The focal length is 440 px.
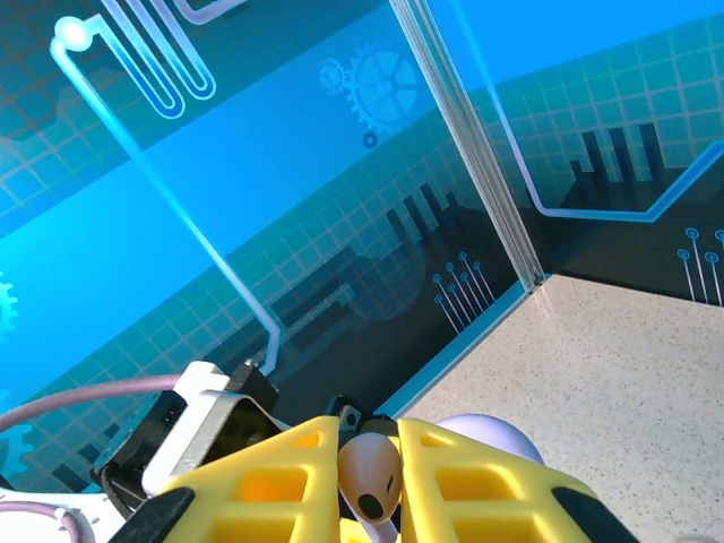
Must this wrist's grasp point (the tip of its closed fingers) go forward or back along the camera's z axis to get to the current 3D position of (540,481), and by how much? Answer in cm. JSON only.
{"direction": "back", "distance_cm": 2.9}

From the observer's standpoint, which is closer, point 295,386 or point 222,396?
point 222,396

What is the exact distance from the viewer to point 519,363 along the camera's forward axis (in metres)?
0.76

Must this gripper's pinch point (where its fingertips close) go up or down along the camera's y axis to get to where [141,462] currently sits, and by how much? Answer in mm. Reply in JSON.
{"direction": "down", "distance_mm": 52}

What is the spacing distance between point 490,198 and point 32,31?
767 millimetres

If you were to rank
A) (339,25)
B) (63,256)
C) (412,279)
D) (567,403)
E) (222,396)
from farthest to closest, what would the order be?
(412,279), (339,25), (567,403), (63,256), (222,396)

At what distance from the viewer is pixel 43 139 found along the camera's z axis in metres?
0.58

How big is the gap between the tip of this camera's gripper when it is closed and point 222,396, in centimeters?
9.2

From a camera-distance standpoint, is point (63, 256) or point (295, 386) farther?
point (295, 386)

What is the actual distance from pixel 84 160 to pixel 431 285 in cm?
61.4

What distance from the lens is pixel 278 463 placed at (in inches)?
2.80

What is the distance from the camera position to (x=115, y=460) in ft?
0.66

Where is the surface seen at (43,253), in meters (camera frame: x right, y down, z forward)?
(-0.436, -0.030, 0.597)

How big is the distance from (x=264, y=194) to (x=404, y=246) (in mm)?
279

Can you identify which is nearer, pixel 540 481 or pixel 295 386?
pixel 540 481

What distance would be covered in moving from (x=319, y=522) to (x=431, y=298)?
0.84 meters

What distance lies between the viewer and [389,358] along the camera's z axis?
86.5 centimetres

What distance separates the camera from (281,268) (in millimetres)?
744

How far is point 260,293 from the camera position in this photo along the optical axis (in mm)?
736

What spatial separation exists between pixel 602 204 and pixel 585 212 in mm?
40

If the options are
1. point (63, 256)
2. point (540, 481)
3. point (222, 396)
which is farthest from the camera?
point (63, 256)

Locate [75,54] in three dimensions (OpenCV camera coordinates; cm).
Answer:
(-38.0, -29.2, 57.8)

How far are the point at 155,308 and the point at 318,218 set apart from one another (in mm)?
294

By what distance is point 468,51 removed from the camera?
2.430ft

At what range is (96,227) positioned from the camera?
0.62 metres

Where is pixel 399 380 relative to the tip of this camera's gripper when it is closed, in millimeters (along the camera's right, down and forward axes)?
(71, 174, 791)

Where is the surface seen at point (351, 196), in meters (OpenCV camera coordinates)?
(-0.022, -0.140, 0.777)
